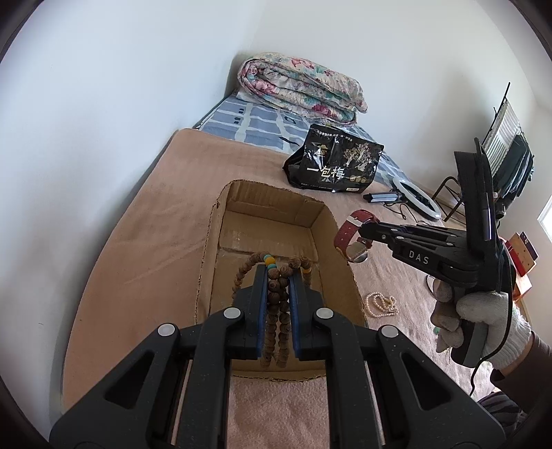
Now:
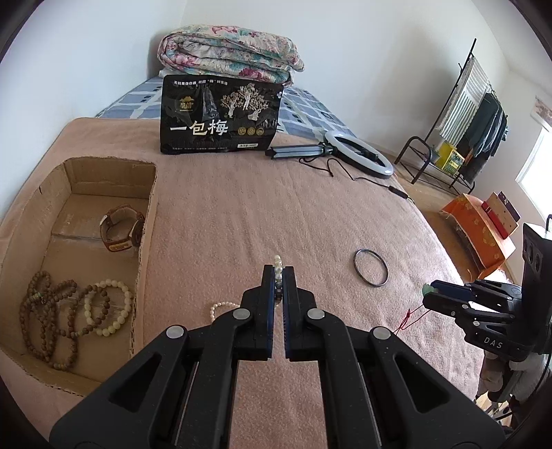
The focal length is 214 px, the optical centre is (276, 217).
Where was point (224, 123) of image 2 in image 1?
[342, 170]
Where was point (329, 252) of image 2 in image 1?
[414, 275]
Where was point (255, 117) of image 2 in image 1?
[362, 169]
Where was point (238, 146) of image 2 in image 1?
[347, 189]
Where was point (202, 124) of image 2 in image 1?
[328, 169]
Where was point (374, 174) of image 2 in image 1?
[428, 218]
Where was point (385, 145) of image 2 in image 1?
[424, 184]
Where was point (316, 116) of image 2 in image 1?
hidden
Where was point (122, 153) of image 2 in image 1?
[257, 179]
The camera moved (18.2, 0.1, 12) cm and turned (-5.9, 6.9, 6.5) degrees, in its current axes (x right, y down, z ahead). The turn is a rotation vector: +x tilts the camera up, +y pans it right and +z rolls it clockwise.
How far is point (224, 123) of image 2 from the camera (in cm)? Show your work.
In image 1: (342, 170)
Lens distortion: too large to triangulate
Depth by eye ≈ 36.9 cm
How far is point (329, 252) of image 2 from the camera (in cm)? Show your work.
In image 1: (414, 275)
Lens distortion: too large to triangulate
Depth by eye ≈ 30.2 cm
